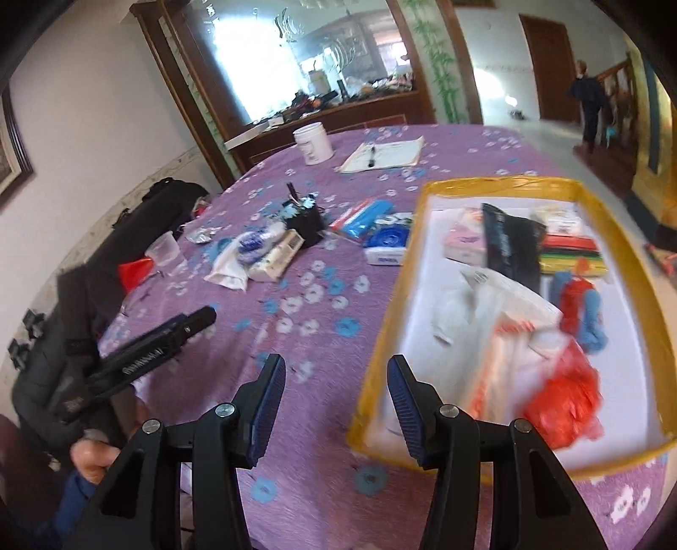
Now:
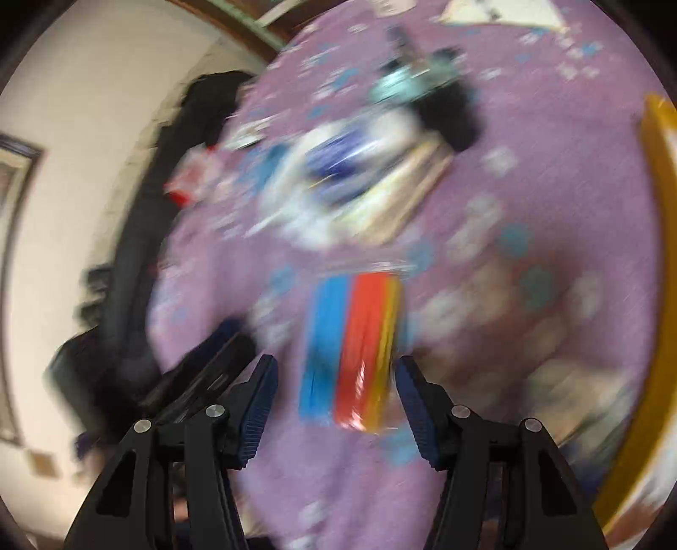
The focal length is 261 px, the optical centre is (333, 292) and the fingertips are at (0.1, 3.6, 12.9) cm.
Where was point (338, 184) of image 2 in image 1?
[252, 252]
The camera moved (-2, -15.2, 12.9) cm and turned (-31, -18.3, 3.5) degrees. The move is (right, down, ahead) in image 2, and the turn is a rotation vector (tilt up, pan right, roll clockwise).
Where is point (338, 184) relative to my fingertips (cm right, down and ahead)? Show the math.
Match in image 1: (252, 252)
Lens distortion: small
With the camera's turn undone = (252, 252) rotated by (31, 18.3, -3.5) degrees = (323, 86)
Parallax in y = 86 - 184 = -98 px
Pixels from centre = 86 - 292 = -206 px
Depth = (focal length * move down - pixels from centre * move ahead) / parallax = (261 * (-15.2) - (-206) * 12.9) / (-98) = (-3967.2 - (-2657.4)) / (-98) = -1309.8 / (-98) = 13.4 cm
Right of the camera ~ 0.2 cm
Down from the camera ~ -5.9 cm
From the fingertips = (right, down, depth) - fingertips = (0.2, -5.9, 13.4) - (0.1, 3.6, 12.9) = (0.1, -9.5, 0.5) cm
Between the fingers? no
